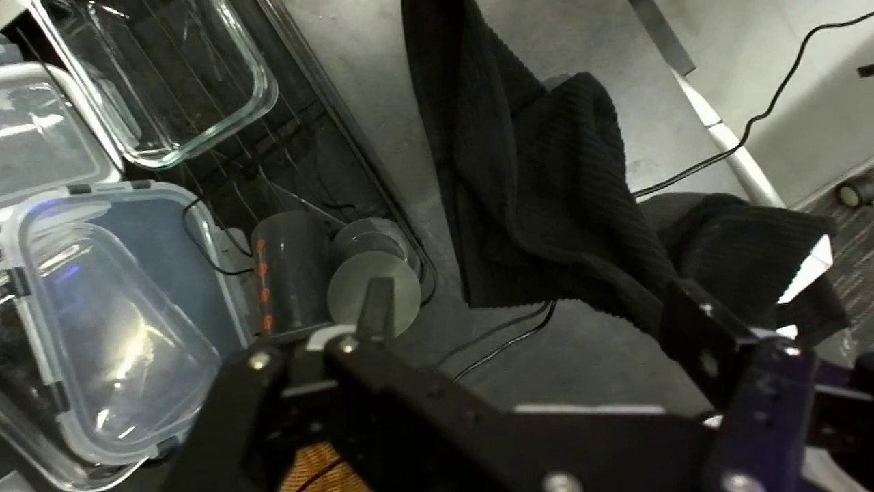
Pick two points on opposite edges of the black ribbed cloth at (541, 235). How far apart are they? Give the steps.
Real size ≈ 20.4 cm
Opposite edges: (496, 306), (617, 116)
Size in pixels = √((617 - 496)² + (306 - 116)²) = 225 px
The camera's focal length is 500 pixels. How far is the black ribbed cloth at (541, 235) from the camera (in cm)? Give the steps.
Distance = focal length · real size / size in pixels = 500 · 20.4 / 225 = 45.3 cm
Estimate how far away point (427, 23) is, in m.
0.45
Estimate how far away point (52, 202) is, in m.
0.35
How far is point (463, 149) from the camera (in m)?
0.46
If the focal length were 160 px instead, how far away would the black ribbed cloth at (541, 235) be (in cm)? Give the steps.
Distance = focal length · real size / size in pixels = 160 · 20.4 / 225 = 14.5 cm
